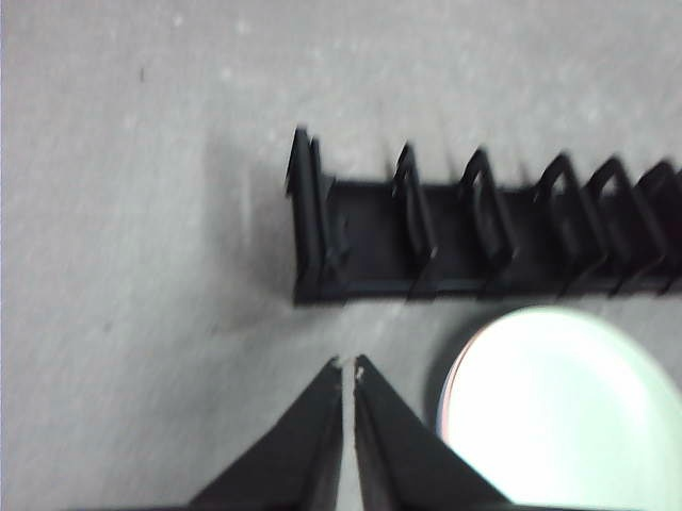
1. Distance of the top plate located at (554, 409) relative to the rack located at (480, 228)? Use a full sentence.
In the real scene, the rack located at (480, 228) and the top plate located at (554, 409) are separated by 15.8 cm, point to point.
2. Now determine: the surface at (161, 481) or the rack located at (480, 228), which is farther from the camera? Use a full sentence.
Looking at the surface at (161, 481) and the rack located at (480, 228), the one further back is the rack located at (480, 228).
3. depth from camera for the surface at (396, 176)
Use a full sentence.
The camera sees the surface at (396, 176) at a depth of 42.6 cm.
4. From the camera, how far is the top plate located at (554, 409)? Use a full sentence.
The camera sees the top plate located at (554, 409) at a depth of 38.6 cm.
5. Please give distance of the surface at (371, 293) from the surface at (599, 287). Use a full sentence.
The straight-line distance between the surface at (371, 293) and the surface at (599, 287) is 20.8 cm.
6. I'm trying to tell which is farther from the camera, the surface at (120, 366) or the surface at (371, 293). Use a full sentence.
Of the surface at (120, 366) and the surface at (371, 293), the more remote from the camera is the surface at (371, 293).
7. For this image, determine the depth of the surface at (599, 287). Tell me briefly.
The depth of the surface at (599, 287) is 42.9 cm.
